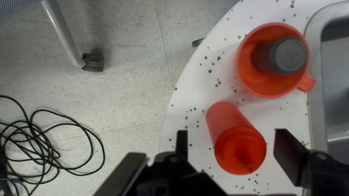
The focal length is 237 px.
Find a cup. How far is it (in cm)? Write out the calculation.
Pixel: (268, 86)
Edge pixels: (258, 26), (285, 94)
Apparent size = sqrt((285 - 258)^2 + (94 - 26)^2) = 73 px
Physical size ≈ 5.6 cm
Depth = focal length * physical size / apparent size = 237 * 5.6 / 73 = 18.2 cm
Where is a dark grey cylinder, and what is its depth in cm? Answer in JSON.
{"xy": [289, 55], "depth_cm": 16.6}
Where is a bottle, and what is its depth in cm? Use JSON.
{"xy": [222, 117], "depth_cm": 17.3}
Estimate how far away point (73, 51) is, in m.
0.671
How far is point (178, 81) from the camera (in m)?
0.228
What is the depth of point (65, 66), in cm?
77.4
